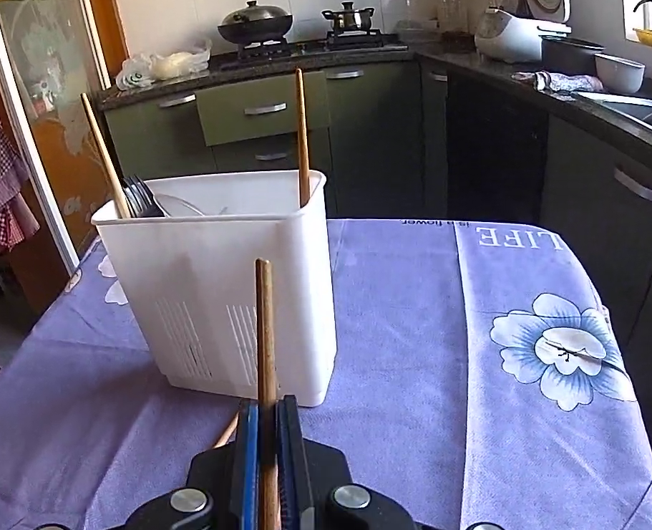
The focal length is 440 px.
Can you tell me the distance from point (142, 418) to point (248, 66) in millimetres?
1544

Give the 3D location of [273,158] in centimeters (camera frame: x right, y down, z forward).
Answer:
(-20.5, -43.0, 173.8)

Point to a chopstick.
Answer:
(265,336)

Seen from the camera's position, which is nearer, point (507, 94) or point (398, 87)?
point (507, 94)

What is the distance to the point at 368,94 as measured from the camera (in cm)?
163.9

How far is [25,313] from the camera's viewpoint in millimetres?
1714

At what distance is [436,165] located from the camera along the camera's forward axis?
5.487 ft

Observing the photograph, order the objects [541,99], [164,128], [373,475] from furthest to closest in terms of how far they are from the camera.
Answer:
1. [164,128]
2. [541,99]
3. [373,475]

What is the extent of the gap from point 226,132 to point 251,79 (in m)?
0.22

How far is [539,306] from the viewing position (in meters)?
0.38

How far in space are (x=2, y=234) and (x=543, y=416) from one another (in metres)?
1.48

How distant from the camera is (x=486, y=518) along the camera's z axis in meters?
0.22

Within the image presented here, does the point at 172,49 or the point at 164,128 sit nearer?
the point at 164,128

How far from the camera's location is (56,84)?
4.033 feet

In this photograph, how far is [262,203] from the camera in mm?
282

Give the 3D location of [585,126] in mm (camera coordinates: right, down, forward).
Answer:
(517, -278, 729)

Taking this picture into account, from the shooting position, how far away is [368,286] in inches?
17.00

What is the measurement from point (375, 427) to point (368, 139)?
1.58 m
